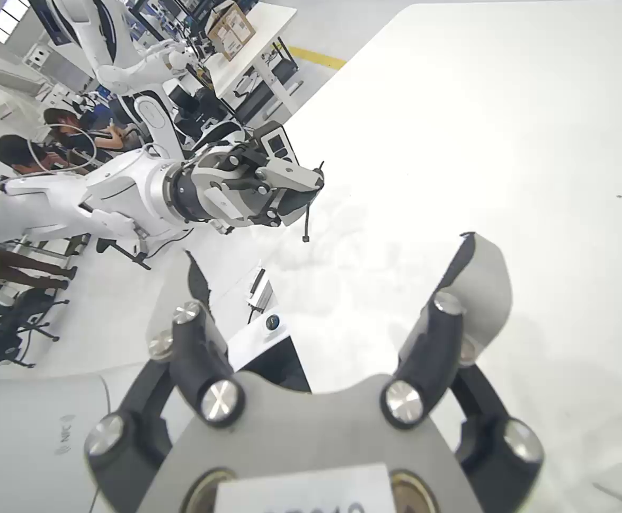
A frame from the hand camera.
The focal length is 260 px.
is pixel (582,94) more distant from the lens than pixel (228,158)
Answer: Yes
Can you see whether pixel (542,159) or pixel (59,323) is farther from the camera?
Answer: Pixel (59,323)
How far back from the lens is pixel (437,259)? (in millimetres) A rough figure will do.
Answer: 267 mm
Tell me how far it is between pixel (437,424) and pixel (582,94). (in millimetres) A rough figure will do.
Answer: 376 mm
